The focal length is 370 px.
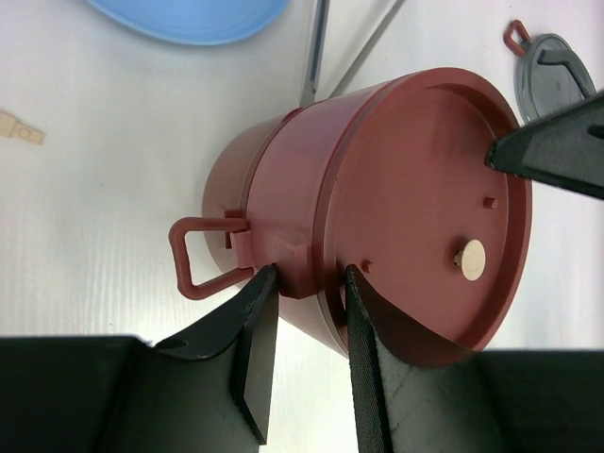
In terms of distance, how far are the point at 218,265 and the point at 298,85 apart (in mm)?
170

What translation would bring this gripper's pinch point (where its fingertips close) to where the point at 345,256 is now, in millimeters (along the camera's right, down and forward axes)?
(15, -7, 1)

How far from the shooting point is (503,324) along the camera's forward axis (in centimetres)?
47.4

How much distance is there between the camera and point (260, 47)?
0.994 feet

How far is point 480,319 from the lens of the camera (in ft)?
0.658

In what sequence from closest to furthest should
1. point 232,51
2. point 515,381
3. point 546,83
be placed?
point 515,381 → point 232,51 → point 546,83

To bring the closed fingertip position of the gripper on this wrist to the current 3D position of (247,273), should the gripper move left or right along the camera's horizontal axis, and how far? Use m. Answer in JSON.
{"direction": "left", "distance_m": 0.029}

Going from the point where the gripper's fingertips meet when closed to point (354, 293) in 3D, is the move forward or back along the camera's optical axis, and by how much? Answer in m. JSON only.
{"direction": "back", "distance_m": 0.035}

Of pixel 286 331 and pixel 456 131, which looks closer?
pixel 456 131

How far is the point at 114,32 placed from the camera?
0.250 meters

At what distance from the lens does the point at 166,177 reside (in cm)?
26.8

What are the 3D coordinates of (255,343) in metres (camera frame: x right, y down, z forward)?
(-0.013, 0.029, 0.091)

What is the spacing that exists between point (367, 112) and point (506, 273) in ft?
0.438

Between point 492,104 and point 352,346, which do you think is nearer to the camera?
point 352,346

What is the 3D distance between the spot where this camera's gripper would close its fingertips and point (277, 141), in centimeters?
6.0

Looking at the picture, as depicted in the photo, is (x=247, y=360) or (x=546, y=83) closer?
(x=247, y=360)

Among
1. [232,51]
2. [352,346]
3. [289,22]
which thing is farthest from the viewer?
[289,22]

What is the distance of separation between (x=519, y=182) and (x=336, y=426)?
0.892ft

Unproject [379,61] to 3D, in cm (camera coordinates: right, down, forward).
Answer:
(7.3, -16.5, 36.6)

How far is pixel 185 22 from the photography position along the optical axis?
0.268 metres

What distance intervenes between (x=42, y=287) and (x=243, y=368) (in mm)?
218

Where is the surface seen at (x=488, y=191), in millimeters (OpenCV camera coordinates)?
(99, -20, 199)

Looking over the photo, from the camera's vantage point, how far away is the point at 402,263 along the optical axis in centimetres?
17.1

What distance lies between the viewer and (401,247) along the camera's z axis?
0.556ft

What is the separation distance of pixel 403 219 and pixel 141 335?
0.204m

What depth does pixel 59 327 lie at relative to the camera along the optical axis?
0.778 ft

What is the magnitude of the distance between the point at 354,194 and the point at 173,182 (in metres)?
0.170
